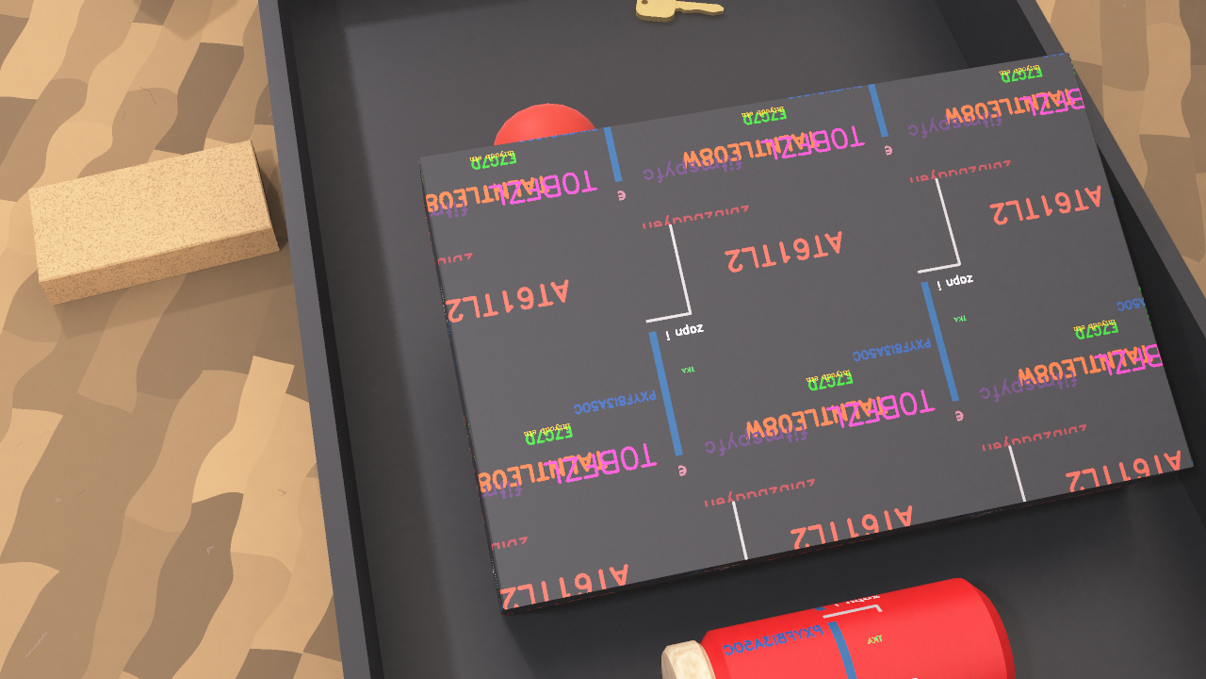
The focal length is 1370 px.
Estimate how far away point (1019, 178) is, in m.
0.609
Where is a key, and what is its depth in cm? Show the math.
Position in the image: (671, 7)
Edges: (636, 10), (723, 10)
Apparent size = 723 - 636 = 87 px
Physical size ≈ 5.2 cm
Depth = focal length × physical size / apparent size = 1370 × 5.2 / 87 = 81.9 cm
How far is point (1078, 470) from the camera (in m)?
0.579
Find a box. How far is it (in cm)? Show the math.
Position in the image: (791, 327)
Edges: (458, 387), (1129, 253)
Apparent size = √((1129 - 458)² + (387 - 253)²) = 684 px
Physical size ≈ 30.0 cm
Depth = focal length × physical size / apparent size = 1370 × 30.0 / 684 = 60.1 cm
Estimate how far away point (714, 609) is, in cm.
60.9
